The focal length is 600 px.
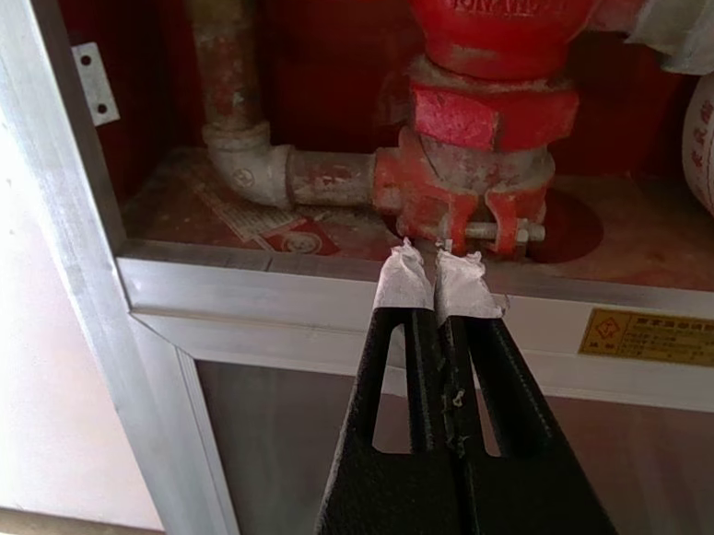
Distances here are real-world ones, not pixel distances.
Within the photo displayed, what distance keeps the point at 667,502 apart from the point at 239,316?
323 millimetres

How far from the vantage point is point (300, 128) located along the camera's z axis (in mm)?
456

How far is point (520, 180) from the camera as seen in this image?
0.34 metres

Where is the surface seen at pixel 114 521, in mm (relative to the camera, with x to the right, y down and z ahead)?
(-415, 436, 1025)

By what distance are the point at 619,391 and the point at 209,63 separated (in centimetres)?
30.3

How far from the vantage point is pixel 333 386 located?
386 mm

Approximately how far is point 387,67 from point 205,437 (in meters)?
0.29

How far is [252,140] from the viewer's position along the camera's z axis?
37.3cm

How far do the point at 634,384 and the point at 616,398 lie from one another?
0.047 feet

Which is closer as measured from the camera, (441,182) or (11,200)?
(441,182)

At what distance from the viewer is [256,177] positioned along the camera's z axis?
1.253 ft

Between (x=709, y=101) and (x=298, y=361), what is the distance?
0.28 m

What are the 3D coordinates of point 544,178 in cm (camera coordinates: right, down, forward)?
(10.9, -5.2, 34.6)

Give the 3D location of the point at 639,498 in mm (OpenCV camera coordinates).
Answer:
(200, 163, 409)

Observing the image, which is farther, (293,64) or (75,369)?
(75,369)

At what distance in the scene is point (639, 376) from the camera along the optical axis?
336mm

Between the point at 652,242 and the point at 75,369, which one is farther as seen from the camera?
the point at 75,369

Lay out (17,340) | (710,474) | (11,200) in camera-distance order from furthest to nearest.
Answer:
(17,340)
(11,200)
(710,474)

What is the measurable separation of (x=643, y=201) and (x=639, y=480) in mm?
190

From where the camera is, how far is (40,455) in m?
0.92

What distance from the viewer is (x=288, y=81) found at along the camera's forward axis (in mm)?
438

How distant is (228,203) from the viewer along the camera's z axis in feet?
1.37

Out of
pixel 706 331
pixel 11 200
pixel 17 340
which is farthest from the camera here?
pixel 17 340
